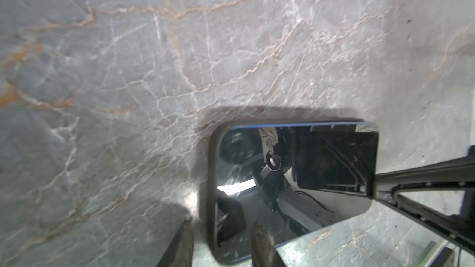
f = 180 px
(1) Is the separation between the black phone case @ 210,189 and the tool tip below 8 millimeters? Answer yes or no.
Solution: no
